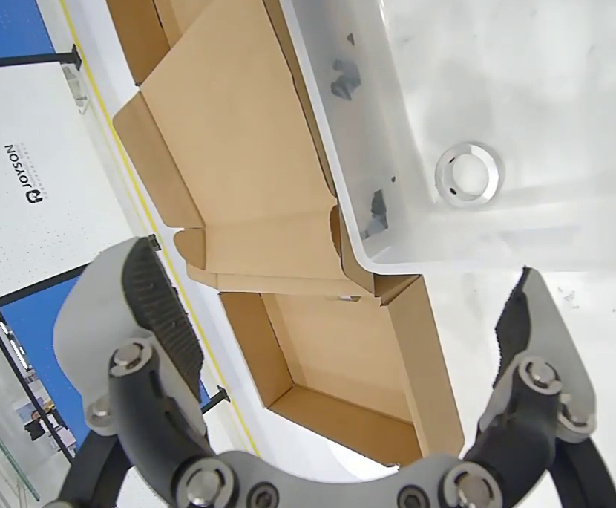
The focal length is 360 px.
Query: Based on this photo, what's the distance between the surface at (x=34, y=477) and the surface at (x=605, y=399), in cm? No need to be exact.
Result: approx 510 cm
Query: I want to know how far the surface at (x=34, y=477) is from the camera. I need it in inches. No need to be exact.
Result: I'd estimate 144 in.
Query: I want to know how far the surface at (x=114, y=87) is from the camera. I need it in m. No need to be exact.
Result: Close to 2.32 m.
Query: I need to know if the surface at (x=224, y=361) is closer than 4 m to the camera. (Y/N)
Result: Y
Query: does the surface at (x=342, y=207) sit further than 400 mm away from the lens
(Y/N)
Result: N
